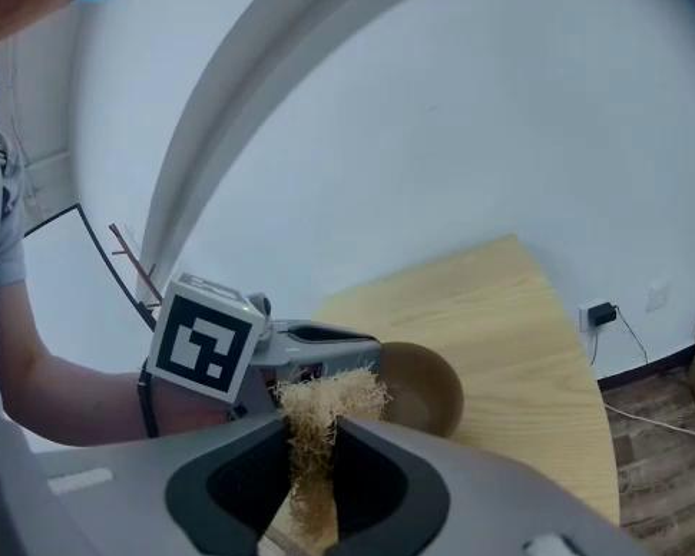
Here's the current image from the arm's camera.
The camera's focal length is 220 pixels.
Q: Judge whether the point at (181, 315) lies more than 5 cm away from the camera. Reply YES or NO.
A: YES
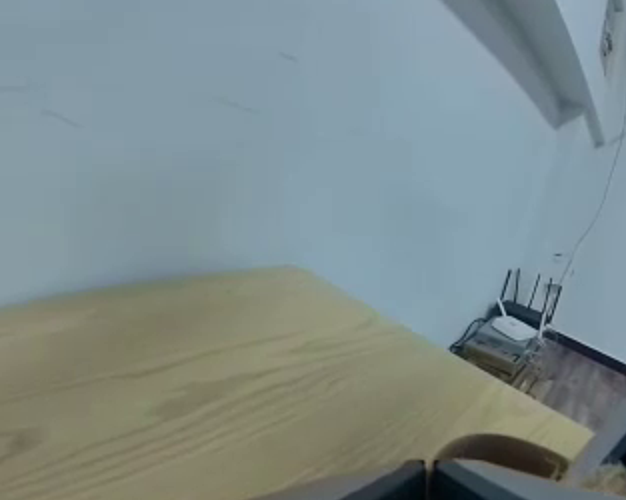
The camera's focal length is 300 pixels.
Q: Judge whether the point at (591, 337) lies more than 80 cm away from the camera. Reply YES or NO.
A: YES
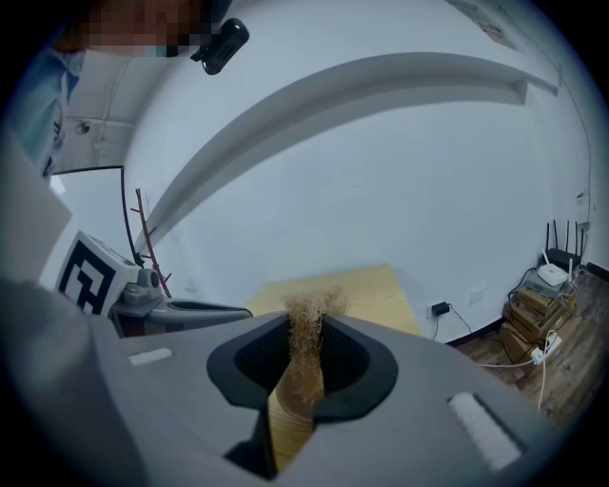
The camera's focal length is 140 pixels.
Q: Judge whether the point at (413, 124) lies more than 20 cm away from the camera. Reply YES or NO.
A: YES
